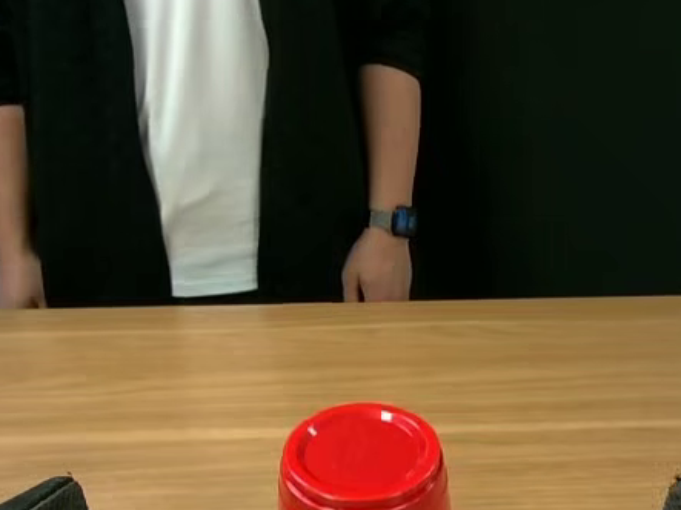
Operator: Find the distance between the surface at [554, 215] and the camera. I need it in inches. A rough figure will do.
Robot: Approximately 34 in.
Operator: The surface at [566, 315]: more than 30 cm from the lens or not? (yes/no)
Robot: Yes.
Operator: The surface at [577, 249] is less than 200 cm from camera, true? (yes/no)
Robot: Yes.
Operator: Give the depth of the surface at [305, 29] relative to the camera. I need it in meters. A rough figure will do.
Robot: Approximately 0.63 m.
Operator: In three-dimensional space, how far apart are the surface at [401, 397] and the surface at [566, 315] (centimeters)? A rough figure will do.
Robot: Approximately 22 cm.
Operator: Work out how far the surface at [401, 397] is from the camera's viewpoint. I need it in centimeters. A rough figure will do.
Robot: Approximately 46 cm.
